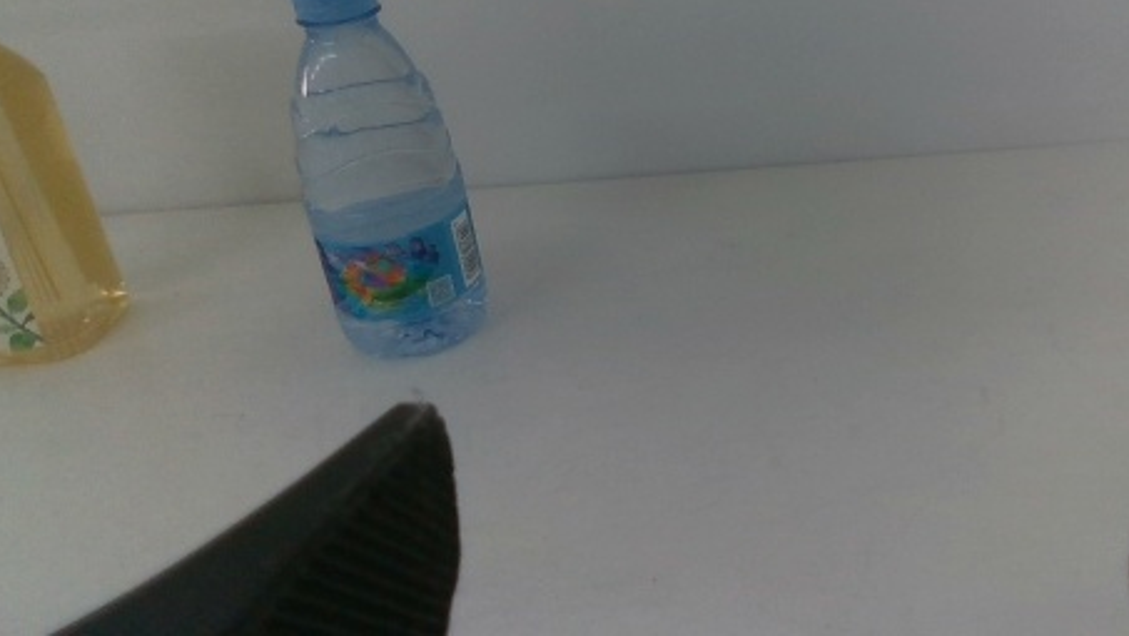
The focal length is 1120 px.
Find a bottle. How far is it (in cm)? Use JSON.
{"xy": [375, 153], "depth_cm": 47.2}
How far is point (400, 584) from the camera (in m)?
0.102
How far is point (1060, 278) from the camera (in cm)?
51.8
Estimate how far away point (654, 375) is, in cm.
47.6
